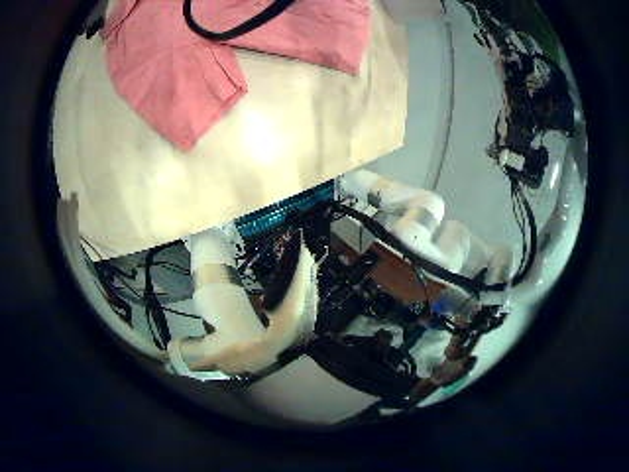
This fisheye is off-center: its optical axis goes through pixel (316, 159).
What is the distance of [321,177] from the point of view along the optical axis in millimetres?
387

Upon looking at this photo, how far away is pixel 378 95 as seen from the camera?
43.4 cm

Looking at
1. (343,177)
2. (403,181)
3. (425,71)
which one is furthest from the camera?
(403,181)

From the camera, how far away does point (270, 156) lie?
28.5 centimetres

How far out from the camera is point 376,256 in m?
0.26

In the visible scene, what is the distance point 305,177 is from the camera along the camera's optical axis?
1.166 ft

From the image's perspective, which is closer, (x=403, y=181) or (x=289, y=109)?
(x=289, y=109)

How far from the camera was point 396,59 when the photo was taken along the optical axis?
1.464ft

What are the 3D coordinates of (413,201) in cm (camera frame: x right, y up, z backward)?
(23.6, -10.3, -31.5)

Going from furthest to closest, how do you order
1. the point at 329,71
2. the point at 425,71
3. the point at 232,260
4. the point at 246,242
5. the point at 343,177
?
the point at 425,71 → the point at 343,177 → the point at 246,242 → the point at 329,71 → the point at 232,260

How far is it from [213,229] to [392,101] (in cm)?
66.4

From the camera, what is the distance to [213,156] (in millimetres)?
219

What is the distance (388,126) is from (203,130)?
0.56 meters

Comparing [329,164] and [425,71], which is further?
[425,71]

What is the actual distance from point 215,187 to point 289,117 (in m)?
0.20

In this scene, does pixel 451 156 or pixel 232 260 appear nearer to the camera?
pixel 232 260

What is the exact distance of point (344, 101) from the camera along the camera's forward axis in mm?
358

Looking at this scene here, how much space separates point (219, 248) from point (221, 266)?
43 mm

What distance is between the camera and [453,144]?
30.02 inches

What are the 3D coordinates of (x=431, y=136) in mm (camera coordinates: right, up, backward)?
(801, 158, -871)

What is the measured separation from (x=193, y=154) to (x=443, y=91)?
1.21 m

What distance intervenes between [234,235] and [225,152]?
21.8 cm

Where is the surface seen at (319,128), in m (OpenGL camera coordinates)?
(0.006, 0.070, -0.337)
